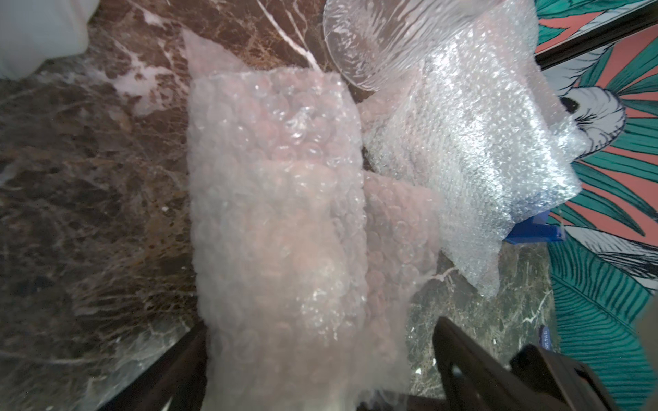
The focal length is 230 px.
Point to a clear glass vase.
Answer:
(374, 43)

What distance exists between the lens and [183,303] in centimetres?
11.7

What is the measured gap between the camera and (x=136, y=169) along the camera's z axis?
11.2 centimetres

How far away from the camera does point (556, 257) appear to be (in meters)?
0.539

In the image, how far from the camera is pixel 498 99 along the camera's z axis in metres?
0.258

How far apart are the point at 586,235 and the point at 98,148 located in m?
0.795

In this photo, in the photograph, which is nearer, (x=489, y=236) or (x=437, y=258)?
(x=437, y=258)

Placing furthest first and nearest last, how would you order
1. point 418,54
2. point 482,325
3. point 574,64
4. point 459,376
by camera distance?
point 574,64 > point 482,325 > point 418,54 > point 459,376

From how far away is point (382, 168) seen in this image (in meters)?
0.208

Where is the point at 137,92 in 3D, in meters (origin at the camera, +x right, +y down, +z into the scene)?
(-0.092, -0.050, 0.114)

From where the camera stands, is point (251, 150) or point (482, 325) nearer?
point (251, 150)

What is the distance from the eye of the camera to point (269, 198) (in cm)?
8.6

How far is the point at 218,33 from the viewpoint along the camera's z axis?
14.0 centimetres

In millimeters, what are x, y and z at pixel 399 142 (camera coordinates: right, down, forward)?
(74, -52, 223)

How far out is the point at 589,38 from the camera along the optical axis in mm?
489

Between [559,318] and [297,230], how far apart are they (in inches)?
29.69

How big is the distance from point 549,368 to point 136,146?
0.631 feet
